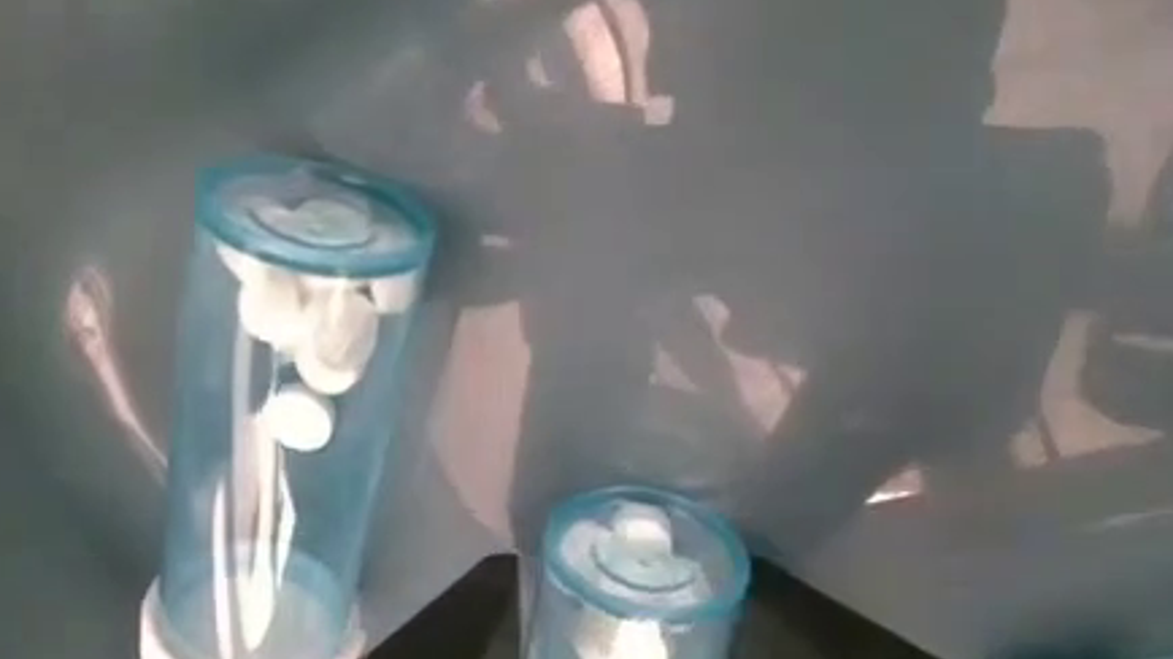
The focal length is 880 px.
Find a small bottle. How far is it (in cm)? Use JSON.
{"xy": [314, 233], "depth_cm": 8.4}
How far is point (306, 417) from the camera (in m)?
0.091
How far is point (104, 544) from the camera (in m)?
0.121
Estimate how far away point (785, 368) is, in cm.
9.1
